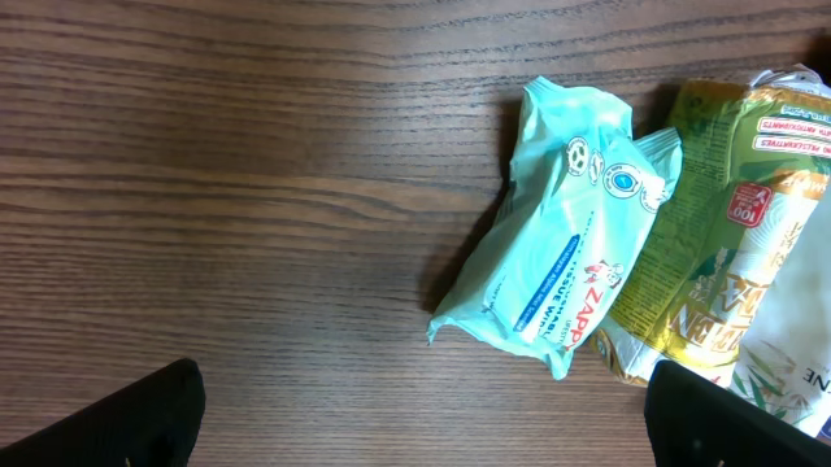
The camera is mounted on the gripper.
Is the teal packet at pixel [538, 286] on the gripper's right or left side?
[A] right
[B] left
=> [A] right
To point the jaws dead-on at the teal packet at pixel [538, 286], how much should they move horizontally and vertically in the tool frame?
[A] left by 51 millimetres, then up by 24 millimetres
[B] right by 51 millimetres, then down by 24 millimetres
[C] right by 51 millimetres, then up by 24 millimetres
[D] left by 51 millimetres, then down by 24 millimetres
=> [B] right by 51 millimetres, then down by 24 millimetres
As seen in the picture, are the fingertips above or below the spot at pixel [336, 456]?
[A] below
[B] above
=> [B] above
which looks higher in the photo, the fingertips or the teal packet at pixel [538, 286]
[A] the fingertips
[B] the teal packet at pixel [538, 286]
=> [B] the teal packet at pixel [538, 286]
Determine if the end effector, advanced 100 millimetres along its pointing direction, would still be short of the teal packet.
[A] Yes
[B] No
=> [B] No
